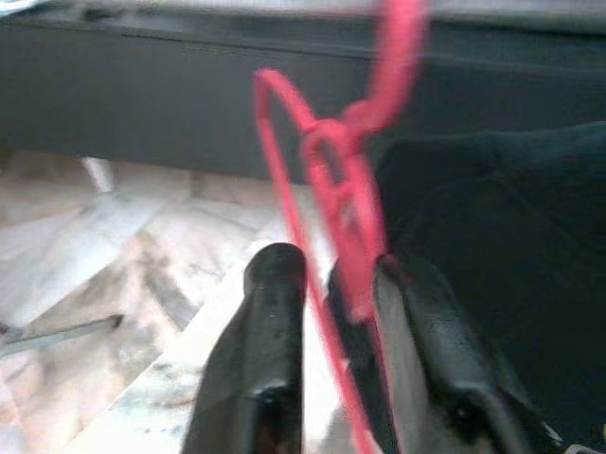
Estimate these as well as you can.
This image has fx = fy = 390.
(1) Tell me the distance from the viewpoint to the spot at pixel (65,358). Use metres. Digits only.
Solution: 0.854
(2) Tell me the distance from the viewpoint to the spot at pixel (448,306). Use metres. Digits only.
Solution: 0.070
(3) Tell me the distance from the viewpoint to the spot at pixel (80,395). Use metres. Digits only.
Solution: 0.807
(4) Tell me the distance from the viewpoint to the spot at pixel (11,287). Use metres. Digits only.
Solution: 0.966
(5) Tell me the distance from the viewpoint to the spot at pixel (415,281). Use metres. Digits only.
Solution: 0.078
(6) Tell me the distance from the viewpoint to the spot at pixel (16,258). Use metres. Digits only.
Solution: 1.022
